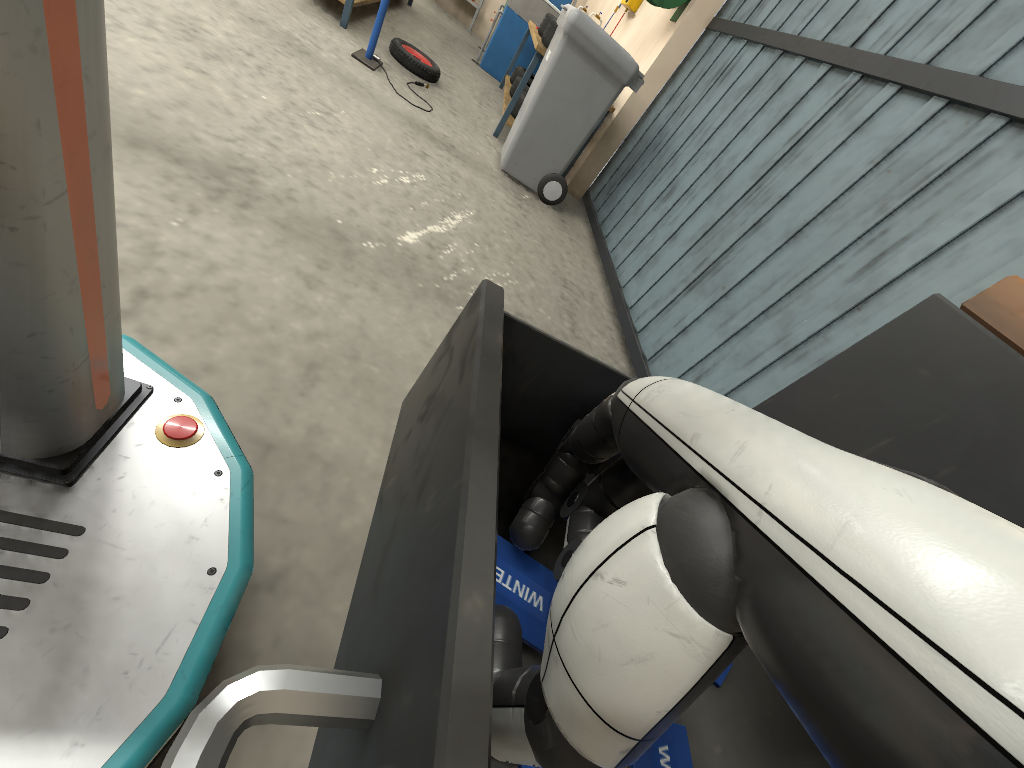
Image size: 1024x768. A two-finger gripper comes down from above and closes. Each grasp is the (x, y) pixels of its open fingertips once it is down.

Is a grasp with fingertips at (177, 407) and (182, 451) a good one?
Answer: Yes

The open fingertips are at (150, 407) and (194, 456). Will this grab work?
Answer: No

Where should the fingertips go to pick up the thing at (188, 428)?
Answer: [[179, 458], [183, 401]]

